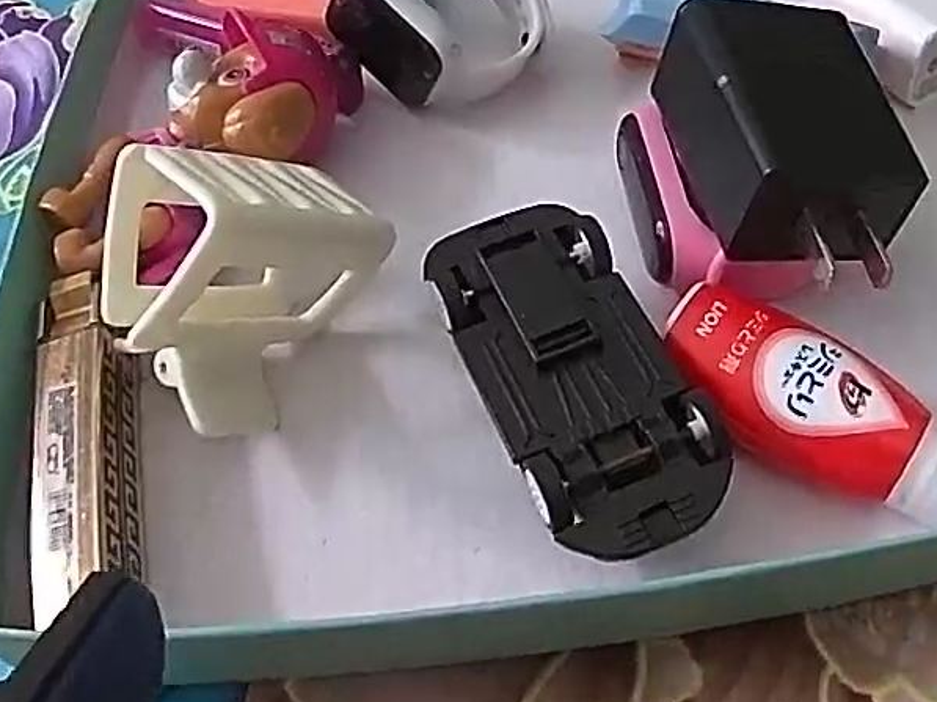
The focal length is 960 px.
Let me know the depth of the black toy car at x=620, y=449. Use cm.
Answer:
16.3 centimetres
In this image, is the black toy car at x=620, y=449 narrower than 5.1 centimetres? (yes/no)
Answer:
yes
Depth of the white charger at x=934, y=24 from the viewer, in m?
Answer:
0.232 metres
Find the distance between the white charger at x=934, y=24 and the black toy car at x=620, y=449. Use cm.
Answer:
15.0 centimetres
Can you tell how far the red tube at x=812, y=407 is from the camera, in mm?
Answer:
171 millimetres
